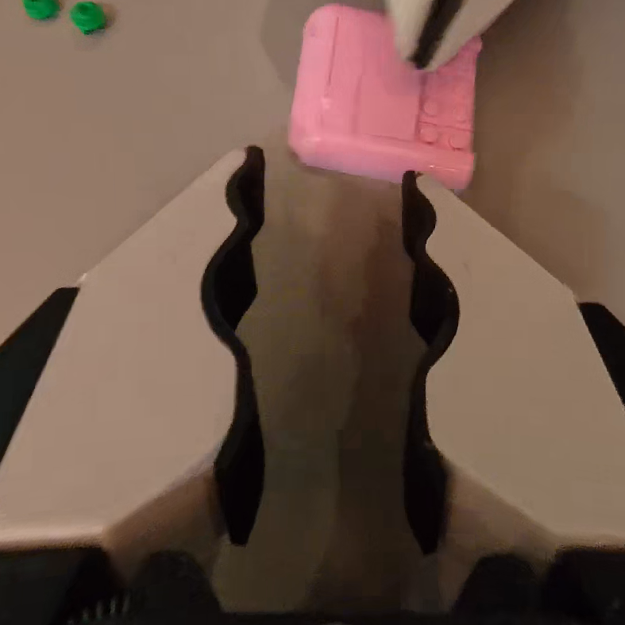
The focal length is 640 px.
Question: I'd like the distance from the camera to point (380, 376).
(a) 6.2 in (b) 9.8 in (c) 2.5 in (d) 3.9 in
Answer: a

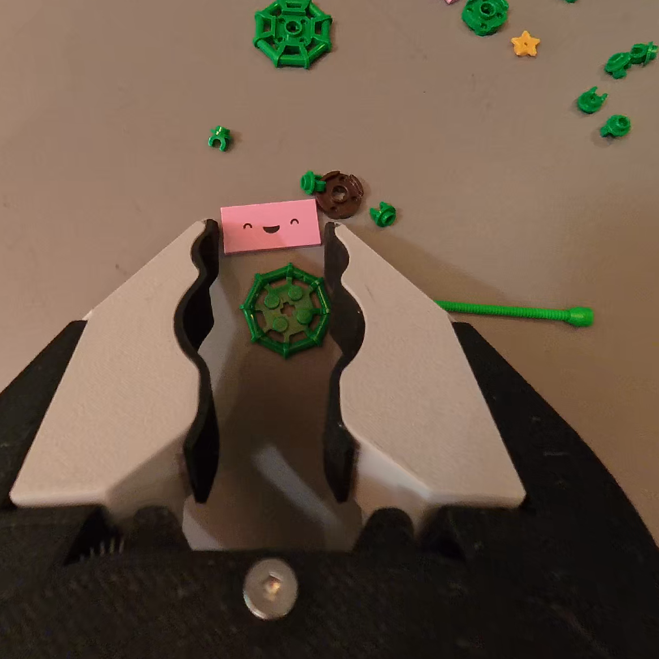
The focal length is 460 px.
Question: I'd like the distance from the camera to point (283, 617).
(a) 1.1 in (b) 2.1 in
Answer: b

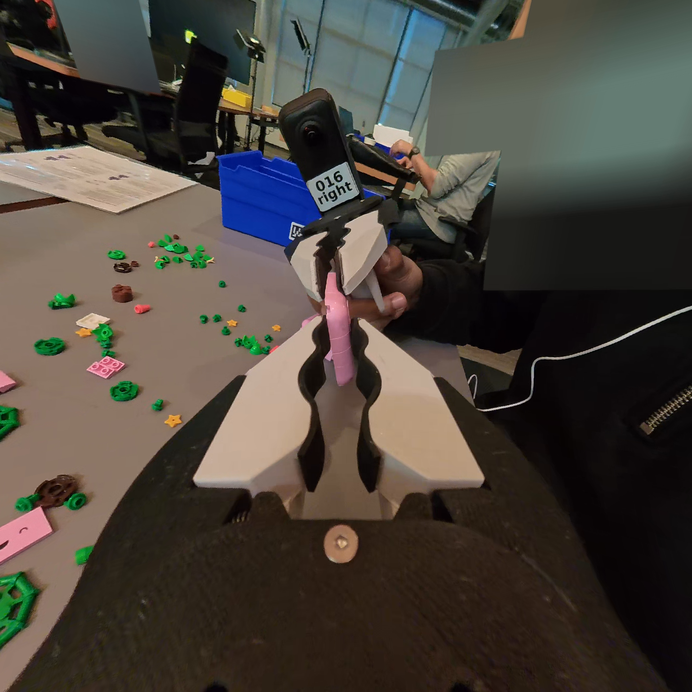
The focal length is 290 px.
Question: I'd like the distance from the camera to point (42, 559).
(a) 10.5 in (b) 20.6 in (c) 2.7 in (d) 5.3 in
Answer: d

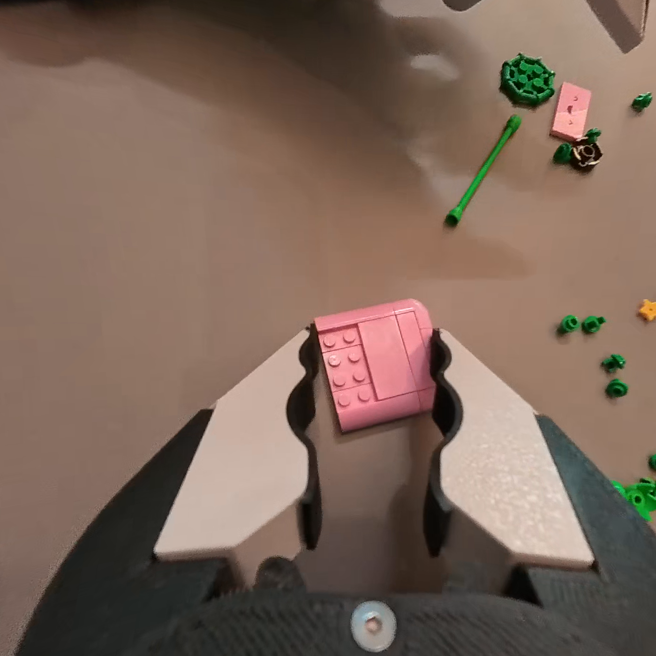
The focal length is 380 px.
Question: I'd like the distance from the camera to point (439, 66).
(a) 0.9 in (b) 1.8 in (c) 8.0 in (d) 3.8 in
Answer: c

